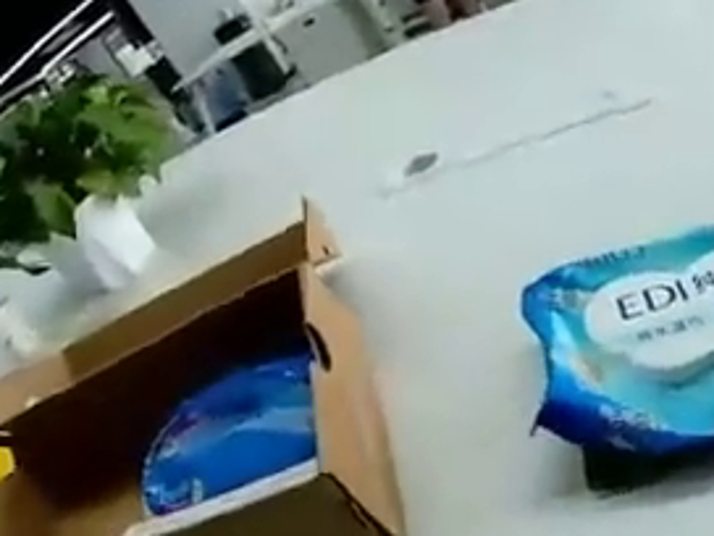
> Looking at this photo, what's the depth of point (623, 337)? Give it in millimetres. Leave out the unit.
230
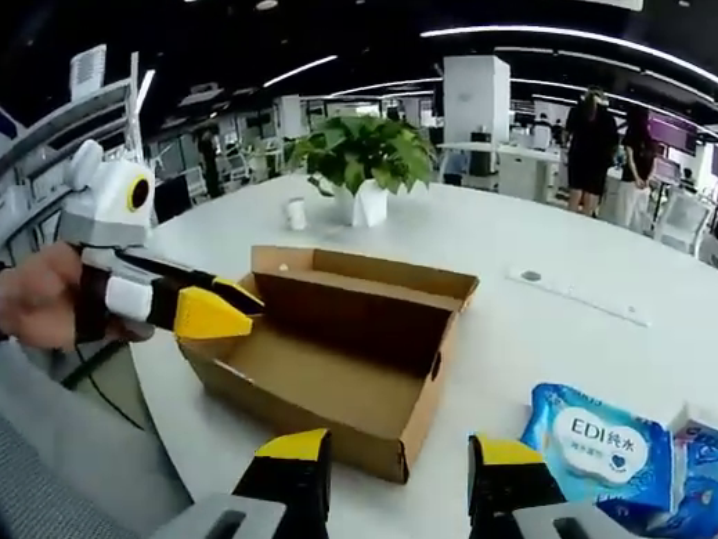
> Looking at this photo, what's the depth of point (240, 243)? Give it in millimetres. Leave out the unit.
782
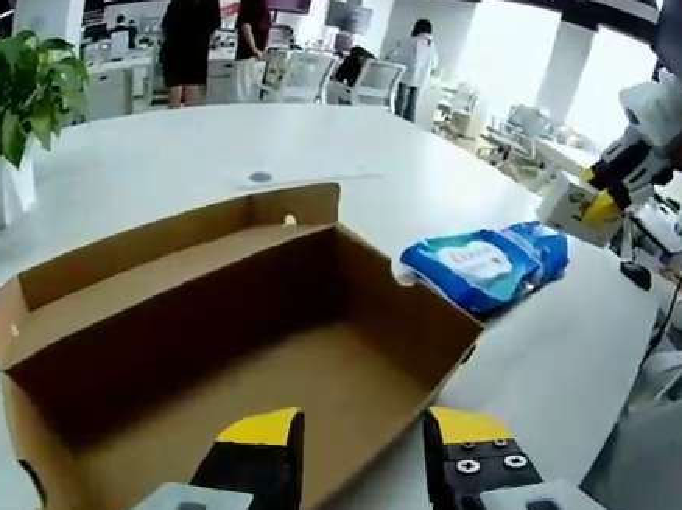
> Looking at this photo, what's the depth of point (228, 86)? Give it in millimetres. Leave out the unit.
2511
